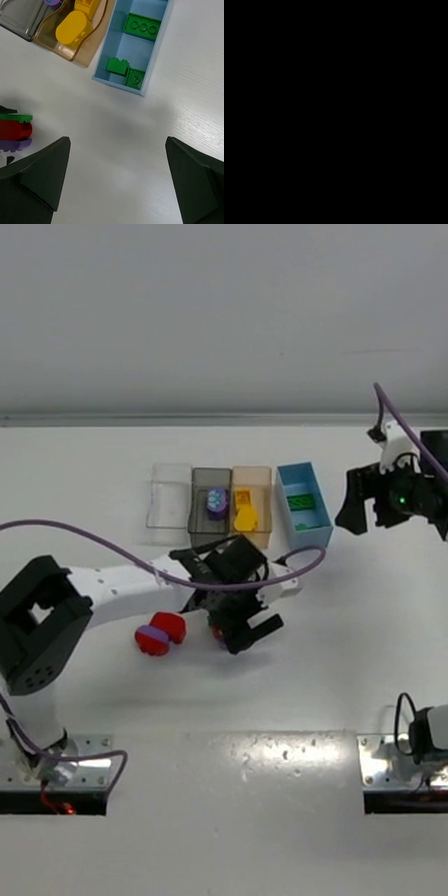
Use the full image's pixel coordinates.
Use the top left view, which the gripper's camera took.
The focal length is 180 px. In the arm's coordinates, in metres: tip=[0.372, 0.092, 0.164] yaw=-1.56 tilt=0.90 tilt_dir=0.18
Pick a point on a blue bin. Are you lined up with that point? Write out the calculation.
Blue bin: at (127, 46)
Where the gripper would land, going straight down: (140, 128)
Offset right in the picture ≈ -0.020 m
Offset up in the picture ≈ 0.144 m
Picture right, in the arm's axes = (cos(yaw), sin(yaw)) = (cos(-1.56), sin(-1.56)) = (0.011, -1.000)
Picture up, in the arm's axes = (-sin(yaw), cos(yaw)) = (1.000, 0.011)
Move = offset right × picture right + offset up × picture up = -0.020 × (0.011, -1.000) + 0.144 × (1.000, 0.011) = (0.144, 0.022) m
Target = tip + move = (0.372, 0.092) + (0.144, 0.022) = (0.516, 0.114) m
Distance to move = √(0.144² + 0.022²) = 0.146 m
Lined up (within 0.02 m)? 0.146 ≥ 0.02, so no
